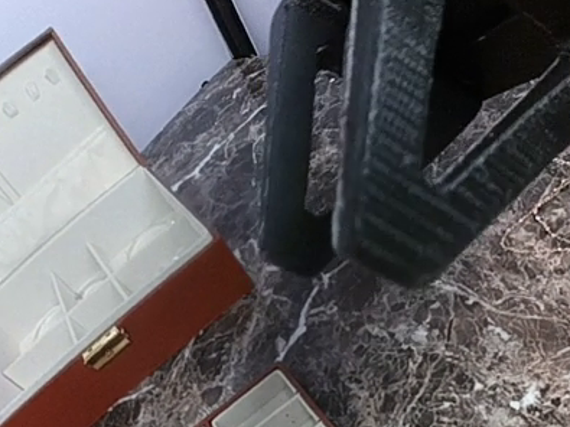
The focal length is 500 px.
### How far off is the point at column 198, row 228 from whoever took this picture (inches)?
About 14.2 inches.

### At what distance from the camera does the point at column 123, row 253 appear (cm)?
About 47.9 centimetres.

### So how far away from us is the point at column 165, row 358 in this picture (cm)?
About 35.9 centimetres.

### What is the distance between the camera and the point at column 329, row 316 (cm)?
About 33.1 centimetres.

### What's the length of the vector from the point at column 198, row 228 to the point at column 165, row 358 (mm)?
About 102 millimetres.

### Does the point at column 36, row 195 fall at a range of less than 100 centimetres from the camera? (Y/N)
Y.

